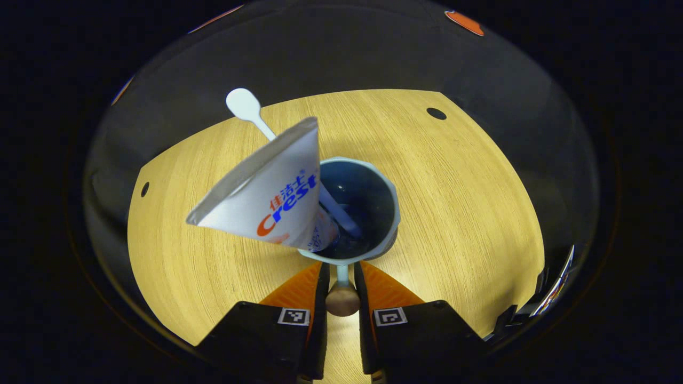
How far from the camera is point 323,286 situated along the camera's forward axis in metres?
0.09

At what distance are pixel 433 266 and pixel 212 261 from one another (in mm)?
359

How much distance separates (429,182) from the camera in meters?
0.27

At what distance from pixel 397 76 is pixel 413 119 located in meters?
0.16

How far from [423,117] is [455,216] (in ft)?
0.90

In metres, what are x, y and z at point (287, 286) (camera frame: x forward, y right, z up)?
(0.087, -0.033, -0.062)

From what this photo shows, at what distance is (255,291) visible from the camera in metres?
0.20

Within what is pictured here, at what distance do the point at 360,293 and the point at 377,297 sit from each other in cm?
1.2

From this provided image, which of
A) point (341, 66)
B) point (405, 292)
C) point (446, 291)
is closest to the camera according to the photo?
point (405, 292)

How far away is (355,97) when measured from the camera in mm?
370

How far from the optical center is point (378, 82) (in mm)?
362

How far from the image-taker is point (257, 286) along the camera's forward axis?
20.1 centimetres

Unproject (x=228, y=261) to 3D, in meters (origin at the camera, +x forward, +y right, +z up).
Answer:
(0.212, -0.184, -0.120)

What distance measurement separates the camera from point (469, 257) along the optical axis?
20.6cm

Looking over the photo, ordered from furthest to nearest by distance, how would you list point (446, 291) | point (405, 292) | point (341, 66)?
point (341, 66), point (446, 291), point (405, 292)

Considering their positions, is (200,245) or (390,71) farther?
(390,71)

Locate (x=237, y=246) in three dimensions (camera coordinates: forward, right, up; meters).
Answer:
(0.222, -0.164, -0.090)

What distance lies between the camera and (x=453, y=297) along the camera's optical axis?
0.18 meters

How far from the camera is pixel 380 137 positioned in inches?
12.21

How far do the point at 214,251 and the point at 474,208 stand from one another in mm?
469

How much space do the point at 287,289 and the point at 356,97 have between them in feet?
1.50

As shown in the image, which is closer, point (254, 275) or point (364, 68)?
point (254, 275)

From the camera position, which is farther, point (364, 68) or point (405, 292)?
point (364, 68)
